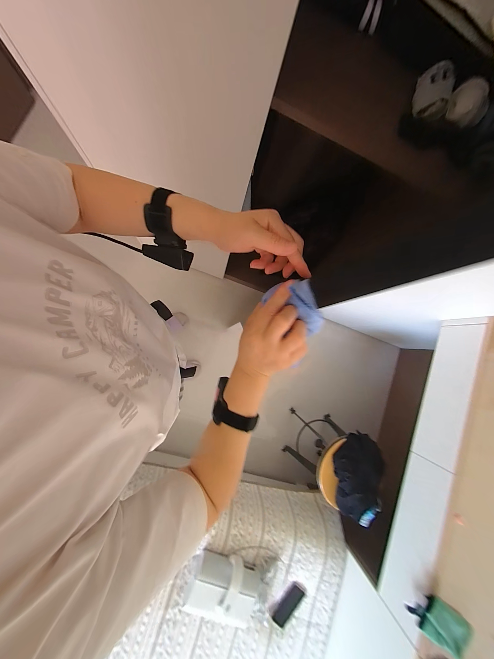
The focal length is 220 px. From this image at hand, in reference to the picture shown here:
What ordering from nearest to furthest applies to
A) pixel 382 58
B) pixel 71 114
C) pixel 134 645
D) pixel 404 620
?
pixel 382 58
pixel 71 114
pixel 404 620
pixel 134 645

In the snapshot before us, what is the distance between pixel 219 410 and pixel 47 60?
69.3 centimetres

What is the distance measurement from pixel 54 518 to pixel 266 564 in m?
1.006

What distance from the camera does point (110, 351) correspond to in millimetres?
225

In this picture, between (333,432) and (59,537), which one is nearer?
(59,537)

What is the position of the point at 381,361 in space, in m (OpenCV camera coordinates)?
(0.856, 0.207, 1.397)

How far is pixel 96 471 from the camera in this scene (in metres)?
0.185

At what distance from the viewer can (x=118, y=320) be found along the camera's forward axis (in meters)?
0.259

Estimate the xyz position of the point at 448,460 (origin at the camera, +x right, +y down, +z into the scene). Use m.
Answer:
(0.660, 0.429, 0.719)

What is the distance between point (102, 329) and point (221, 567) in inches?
39.21

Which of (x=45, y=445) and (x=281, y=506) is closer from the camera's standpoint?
(x=45, y=445)

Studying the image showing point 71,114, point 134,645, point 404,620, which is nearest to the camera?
point 71,114

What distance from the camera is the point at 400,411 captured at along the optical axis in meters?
1.181

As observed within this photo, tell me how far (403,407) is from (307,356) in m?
0.634

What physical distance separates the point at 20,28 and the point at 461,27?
71.7cm

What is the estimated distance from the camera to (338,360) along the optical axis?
1.532 m

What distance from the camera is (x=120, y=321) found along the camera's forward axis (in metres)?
0.262

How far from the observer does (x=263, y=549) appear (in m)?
0.830

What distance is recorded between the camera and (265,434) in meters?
1.360

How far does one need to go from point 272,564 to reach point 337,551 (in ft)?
0.910

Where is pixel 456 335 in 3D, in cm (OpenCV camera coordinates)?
(77.0, 2.3, 80.7)

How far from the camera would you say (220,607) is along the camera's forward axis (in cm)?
71.1

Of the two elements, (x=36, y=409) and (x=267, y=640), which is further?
(x=267, y=640)
